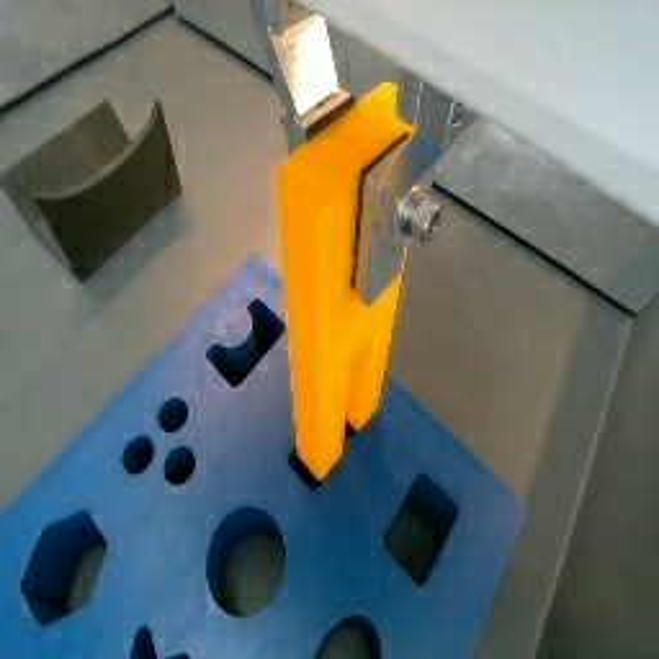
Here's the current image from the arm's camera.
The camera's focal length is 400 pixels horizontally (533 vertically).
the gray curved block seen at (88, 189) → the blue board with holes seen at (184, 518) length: 23 cm
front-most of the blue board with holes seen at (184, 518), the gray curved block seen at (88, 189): The blue board with holes
